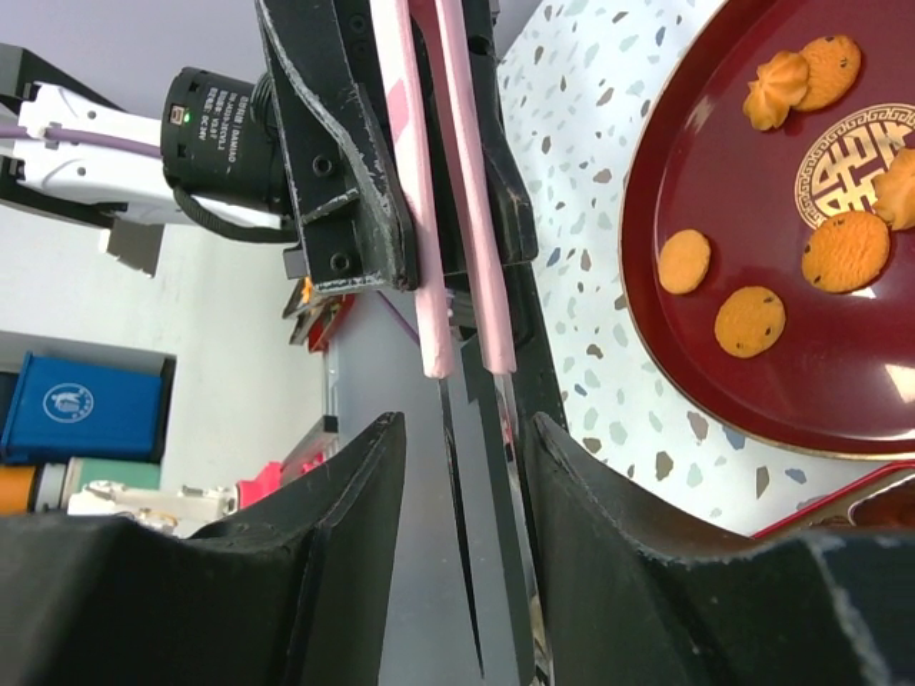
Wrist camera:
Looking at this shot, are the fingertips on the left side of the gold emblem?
Yes

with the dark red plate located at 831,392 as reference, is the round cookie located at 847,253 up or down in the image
Up

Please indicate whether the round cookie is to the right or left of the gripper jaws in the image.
Right

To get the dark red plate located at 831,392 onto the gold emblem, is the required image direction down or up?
Up

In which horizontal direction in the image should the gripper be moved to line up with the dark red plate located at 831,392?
Right

